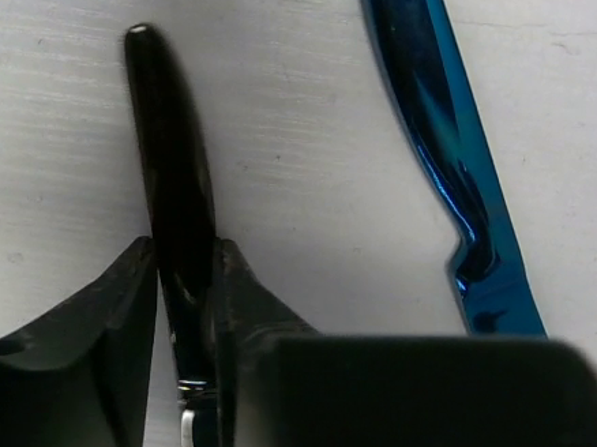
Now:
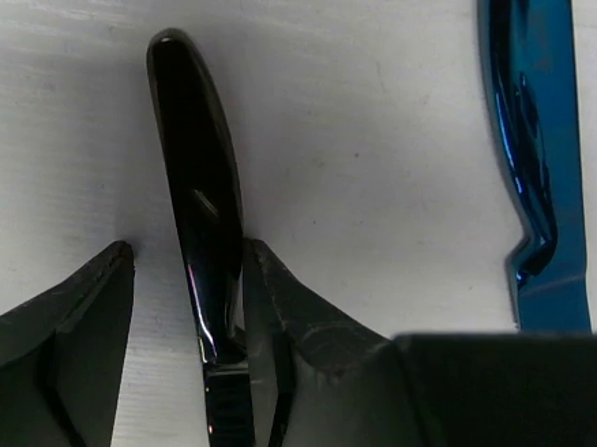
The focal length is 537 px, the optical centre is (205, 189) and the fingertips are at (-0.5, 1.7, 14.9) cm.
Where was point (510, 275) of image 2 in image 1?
[452, 283]
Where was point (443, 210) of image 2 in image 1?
[371, 213]
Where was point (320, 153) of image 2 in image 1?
[244, 155]
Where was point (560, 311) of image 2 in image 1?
[510, 320]
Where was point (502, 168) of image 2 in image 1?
[419, 165]
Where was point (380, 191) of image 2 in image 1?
[307, 194]
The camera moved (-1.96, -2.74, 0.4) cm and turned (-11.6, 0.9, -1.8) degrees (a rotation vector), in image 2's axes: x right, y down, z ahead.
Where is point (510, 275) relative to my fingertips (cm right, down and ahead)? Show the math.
In image 1: (452, 283)
Lens distortion: small
With the camera's turn undone = (452, 283) rotated by (11.6, -0.9, 1.8) degrees = (437, 180)
Parallax in y = 180 - 275 = -95 px
Pixels from centre = 180 - 189 = -9 px
Depth = (focal length · move down - pixels from centre · move ahead) / parallax = (537 · (-2.74) - (-9) · 0.4) / (-95) = (-1471.38 - (-3.6)) / (-95) = -1467.78 / (-95) = 15.5 cm
Right of the camera = (x - centre x) · depth / focal length = (510 - 205) · 15.5 / 537 = 8.8 cm
Down from the camera = (y - centre y) · depth / focal length = (275 - 189) · 15.5 / 537 = 2.5 cm
Offset = (right, down, depth) - fingertips = (8.8, 2.5, 15.5) - (-0.5, 1.7, 14.9) = (9.3, 0.8, 0.6) cm
Between the fingers? no
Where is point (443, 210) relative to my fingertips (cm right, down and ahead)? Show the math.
In image 1: (371, 213)
Lens distortion: small
With the camera's turn undone = (371, 213) rotated by (11.6, -0.9, 1.8) degrees = (364, 109)
Parallax in y = 109 - 210 = -101 px
Pixels from centre = 109 - 189 = -80 px
Depth = (focal length · move down - pixels from centre · move ahead) / parallax = (537 · (-2.74) - (-80) · 0.4) / (-101) = (-1471.38 - (-32)) / (-101) = -1439.38 / (-101) = 14.3 cm
Right of the camera = (x - centre x) · depth / focal length = (443 - 205) · 14.3 / 537 = 6.3 cm
Down from the camera = (y - centre y) · depth / focal length = (210 - 189) · 14.3 / 537 = 0.6 cm
Offset = (right, down, depth) - fingertips = (6.3, 0.6, 14.3) - (-0.5, 1.7, 14.9) = (6.8, -1.1, -0.6) cm
Between the fingers? no
